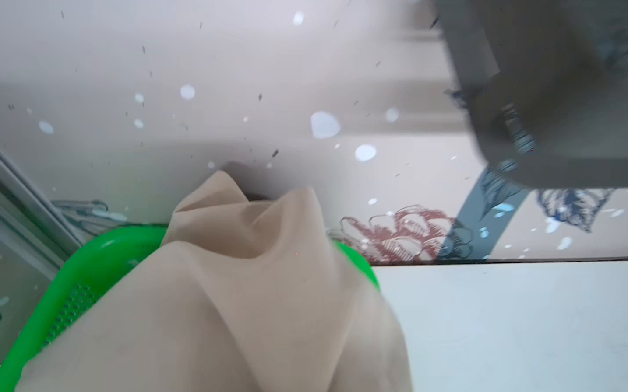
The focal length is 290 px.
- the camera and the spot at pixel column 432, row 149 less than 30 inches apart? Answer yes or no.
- Yes
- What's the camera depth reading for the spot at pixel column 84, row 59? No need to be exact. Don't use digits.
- Nine inches
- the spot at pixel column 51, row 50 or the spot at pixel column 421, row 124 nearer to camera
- The spot at pixel column 51, row 50
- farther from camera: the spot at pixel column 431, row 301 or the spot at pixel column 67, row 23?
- The spot at pixel column 431, row 301
